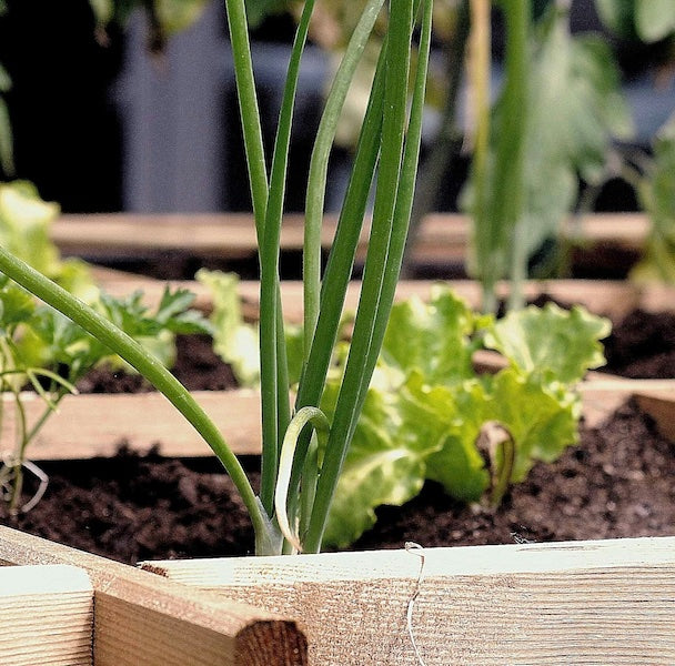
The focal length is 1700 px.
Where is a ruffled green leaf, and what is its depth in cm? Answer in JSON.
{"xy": [378, 462], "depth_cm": 109.4}
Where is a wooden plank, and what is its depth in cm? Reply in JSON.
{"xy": [242, 235], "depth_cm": 210.7}
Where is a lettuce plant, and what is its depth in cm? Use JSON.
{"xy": [460, 405], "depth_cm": 111.4}
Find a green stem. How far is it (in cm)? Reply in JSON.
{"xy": [341, 259], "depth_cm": 87.7}
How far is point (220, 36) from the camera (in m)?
2.887
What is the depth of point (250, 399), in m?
1.245
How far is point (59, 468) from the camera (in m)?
1.185
